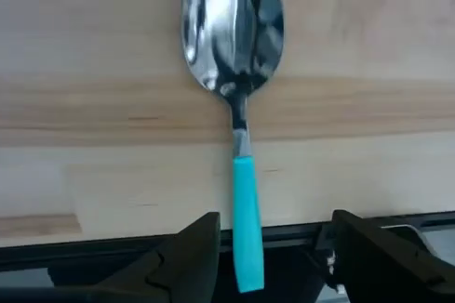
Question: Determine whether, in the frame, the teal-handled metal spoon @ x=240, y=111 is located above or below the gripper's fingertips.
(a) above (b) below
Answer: (a)

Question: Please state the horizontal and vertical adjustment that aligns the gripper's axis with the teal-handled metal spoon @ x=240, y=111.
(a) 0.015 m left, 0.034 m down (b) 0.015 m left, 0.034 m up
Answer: (b)

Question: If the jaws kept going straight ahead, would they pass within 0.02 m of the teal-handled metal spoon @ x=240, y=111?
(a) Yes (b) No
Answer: (b)

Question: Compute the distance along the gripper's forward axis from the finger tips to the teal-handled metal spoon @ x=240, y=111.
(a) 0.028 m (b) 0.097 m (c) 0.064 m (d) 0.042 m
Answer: (d)

